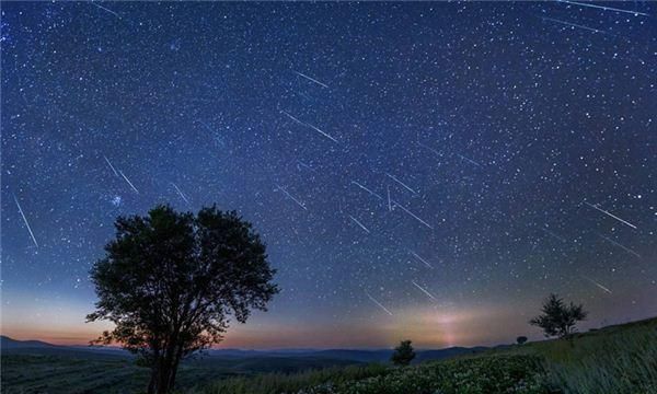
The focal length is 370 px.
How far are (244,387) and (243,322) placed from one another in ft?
40.7

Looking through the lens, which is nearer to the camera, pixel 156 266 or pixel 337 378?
pixel 337 378

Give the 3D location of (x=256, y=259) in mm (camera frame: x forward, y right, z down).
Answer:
(24906, -4781, 4197)

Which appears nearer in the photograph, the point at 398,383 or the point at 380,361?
the point at 398,383

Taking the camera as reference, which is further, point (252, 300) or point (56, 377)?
point (56, 377)

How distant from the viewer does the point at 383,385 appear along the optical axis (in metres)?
13.4

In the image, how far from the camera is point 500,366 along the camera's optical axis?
1634 centimetres

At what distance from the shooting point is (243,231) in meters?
24.9

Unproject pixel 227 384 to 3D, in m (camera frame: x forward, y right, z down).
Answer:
(13.58, -3.68, 6.83)

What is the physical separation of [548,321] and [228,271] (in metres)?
63.9

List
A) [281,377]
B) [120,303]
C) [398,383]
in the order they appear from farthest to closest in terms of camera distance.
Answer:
[120,303], [281,377], [398,383]

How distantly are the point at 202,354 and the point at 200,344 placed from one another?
2.77 ft

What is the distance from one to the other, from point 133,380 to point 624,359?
5800 centimetres

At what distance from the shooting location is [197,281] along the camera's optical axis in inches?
917

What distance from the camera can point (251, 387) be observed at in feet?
42.5

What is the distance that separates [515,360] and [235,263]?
55.0 feet

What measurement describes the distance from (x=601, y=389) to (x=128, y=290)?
22770 millimetres

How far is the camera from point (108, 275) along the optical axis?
21672 mm

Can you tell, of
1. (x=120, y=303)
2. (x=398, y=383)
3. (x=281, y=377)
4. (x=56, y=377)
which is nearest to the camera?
(x=398, y=383)

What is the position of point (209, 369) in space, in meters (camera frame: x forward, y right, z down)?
(71.12, -22.62, 32.83)

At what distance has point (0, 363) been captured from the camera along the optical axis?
72000mm

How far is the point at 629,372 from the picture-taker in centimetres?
674

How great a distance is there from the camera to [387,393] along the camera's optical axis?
12.3 m
